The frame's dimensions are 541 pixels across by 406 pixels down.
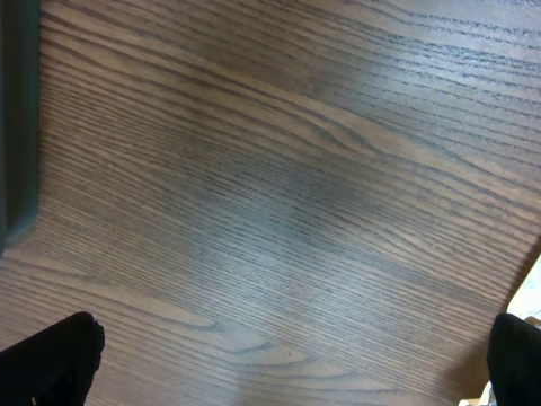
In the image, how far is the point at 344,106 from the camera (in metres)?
0.181

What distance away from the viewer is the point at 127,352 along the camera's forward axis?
10.70 inches

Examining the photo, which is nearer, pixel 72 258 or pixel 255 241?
pixel 255 241

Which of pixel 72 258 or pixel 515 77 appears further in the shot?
pixel 72 258

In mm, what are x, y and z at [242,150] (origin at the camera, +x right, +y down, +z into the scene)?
(-15, -28, 200)

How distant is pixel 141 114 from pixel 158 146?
19 millimetres

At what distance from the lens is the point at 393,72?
17.1cm

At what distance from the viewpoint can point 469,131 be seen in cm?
17.4

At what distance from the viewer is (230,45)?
0.595ft

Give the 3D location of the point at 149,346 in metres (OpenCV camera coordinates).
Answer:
(-0.086, 0.103, 0.266)

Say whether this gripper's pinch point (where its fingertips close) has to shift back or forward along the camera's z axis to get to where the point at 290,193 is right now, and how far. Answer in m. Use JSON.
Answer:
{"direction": "forward", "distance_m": 0.108}

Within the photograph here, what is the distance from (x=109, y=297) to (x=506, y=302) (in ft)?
0.825

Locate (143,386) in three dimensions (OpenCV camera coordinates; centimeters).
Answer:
(-9.6, 14.0, 28.3)

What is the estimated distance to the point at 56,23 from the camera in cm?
19.4

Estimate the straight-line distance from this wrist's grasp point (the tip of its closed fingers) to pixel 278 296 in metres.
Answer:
0.137

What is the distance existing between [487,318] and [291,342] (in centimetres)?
12.2

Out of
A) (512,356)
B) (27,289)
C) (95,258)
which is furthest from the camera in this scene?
(27,289)

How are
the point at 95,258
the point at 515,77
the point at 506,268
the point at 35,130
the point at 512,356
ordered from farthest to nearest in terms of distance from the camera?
the point at 95,258, the point at 35,130, the point at 506,268, the point at 515,77, the point at 512,356

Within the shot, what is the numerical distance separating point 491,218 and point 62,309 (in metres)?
0.286

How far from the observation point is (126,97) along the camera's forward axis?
20.1cm

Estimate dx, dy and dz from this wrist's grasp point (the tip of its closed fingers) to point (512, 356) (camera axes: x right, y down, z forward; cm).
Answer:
(4.8, 0.0, -1.9)

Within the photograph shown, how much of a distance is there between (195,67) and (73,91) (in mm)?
72

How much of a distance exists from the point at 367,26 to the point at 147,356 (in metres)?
0.258

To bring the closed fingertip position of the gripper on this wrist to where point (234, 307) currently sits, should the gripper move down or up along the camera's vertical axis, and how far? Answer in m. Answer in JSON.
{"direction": "down", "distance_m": 0.034}

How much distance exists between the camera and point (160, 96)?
0.197 metres

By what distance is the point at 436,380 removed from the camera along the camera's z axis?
9.13 inches
